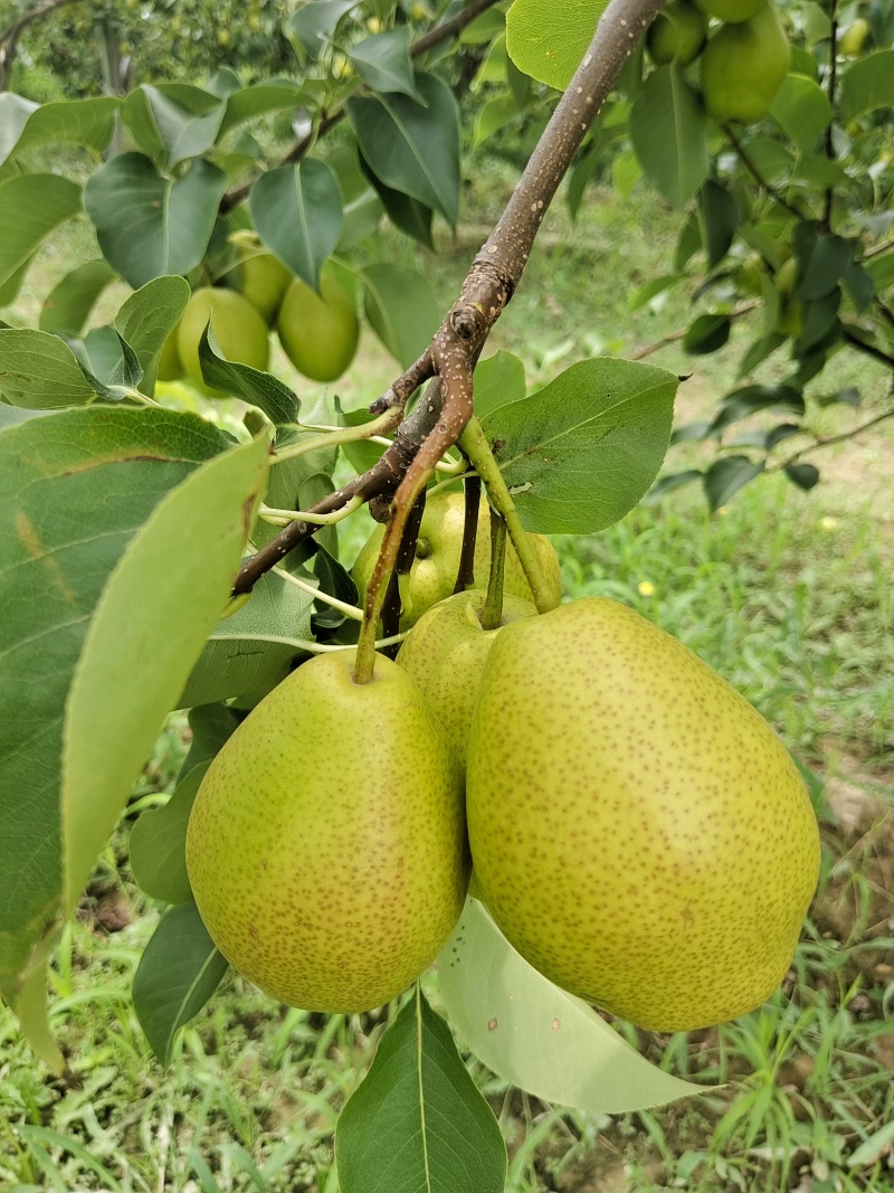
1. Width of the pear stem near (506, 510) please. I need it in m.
I'd estimate 0.004 m.
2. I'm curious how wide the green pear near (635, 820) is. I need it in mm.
About 70 mm, judging by the image.
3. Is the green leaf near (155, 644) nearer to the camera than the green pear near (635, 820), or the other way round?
The nearer one is the green leaf.
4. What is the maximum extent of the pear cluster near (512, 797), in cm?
It measures roughly 13.2 cm.
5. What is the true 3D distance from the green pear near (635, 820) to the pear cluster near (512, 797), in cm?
It comes to 2.6 cm.
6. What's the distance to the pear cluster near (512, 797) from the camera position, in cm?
I'd say 26.7 cm.
